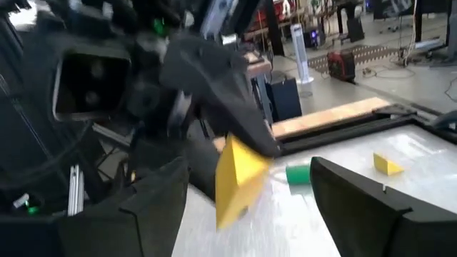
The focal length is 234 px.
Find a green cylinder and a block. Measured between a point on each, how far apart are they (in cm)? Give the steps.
Green cylinder: pixel (300, 174), depth ≈ 41.0 cm
Block: pixel (239, 177), depth ≈ 10.8 cm
Offset in the image plane ≈ 13.5 cm
Depth offset = 41.0 - 10.8 = 30.2 cm
Straight-line distance = √(offset in the image plane² + depth offset²) = √(13.5² + 30.2²) = 33.1 cm
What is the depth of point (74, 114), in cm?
13.0
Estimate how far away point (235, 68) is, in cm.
13.6
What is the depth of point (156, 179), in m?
0.078
